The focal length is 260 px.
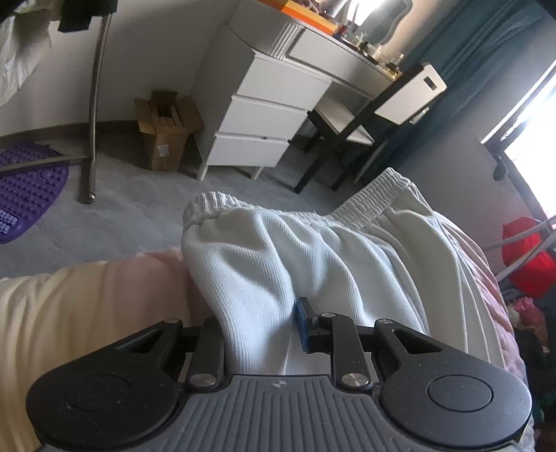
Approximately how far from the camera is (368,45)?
3.464ft

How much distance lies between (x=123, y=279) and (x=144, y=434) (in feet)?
0.534

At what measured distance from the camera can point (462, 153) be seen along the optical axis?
4.262 feet

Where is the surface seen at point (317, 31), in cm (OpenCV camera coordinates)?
(12.5, -69.3, 64.8)

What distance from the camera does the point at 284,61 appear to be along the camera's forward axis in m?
0.734

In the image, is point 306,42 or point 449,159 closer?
point 306,42

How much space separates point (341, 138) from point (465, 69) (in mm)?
1078

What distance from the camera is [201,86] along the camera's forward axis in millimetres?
979

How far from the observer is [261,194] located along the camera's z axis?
4.182ft

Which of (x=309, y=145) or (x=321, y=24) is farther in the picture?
(x=309, y=145)

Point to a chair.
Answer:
[375,115]

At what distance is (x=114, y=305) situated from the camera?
0.493ft

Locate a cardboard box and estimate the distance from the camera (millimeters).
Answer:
[167, 129], 901 millimeters

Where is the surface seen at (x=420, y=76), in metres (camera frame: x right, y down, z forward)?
(0.588, -0.690, 0.809)

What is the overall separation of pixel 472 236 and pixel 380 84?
107.5 cm

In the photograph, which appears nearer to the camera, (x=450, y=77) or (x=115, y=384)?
(x=115, y=384)

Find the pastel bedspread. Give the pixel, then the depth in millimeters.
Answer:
[76,306], 136 millimeters

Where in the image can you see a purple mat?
[24, 188]

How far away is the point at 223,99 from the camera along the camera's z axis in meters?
0.850

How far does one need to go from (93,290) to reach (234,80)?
2.876 feet

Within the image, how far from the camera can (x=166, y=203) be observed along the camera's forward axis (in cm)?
98.2
